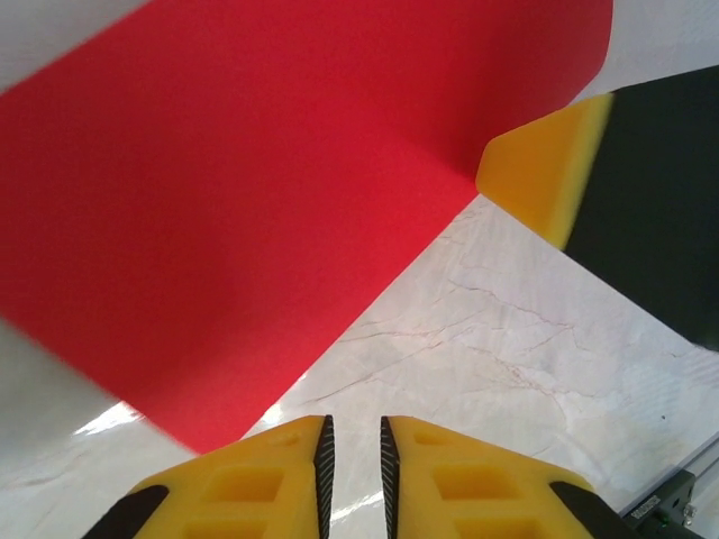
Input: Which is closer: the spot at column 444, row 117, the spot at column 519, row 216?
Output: spot at column 519, row 216
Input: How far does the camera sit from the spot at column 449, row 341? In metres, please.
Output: 0.174
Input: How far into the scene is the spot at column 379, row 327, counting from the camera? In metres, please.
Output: 0.150
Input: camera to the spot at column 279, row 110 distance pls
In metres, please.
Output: 0.112
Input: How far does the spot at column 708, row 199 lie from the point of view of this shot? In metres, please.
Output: 0.085
